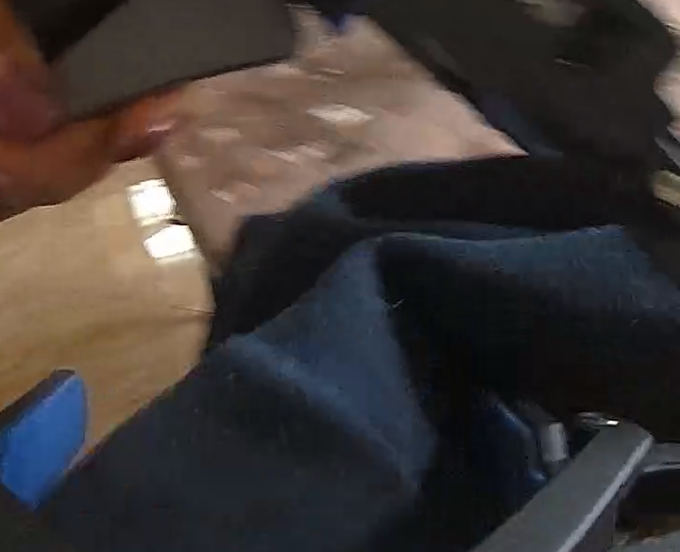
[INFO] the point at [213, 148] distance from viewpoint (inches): 14.8
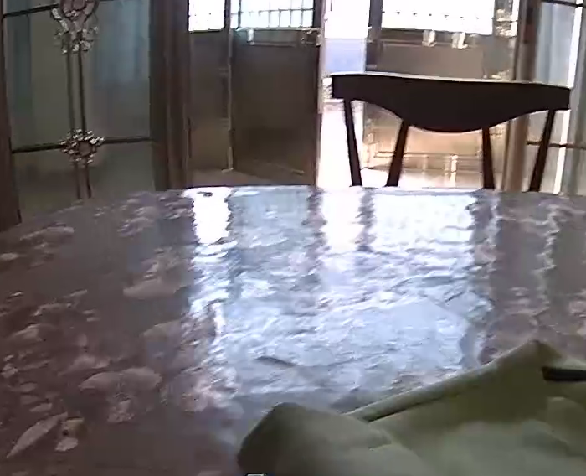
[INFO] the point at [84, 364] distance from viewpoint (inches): 15.4
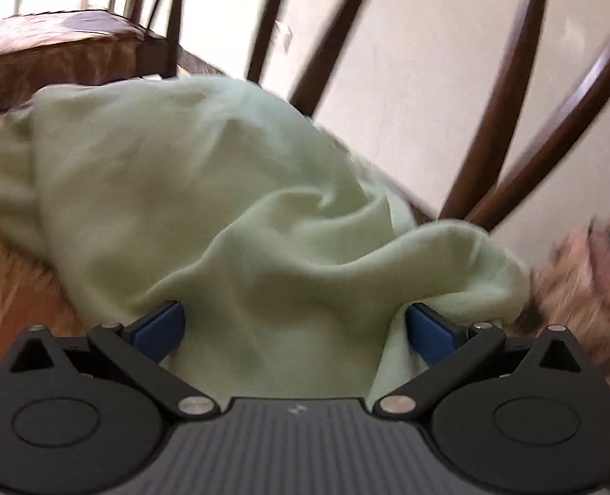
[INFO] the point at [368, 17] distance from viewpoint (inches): 38.7
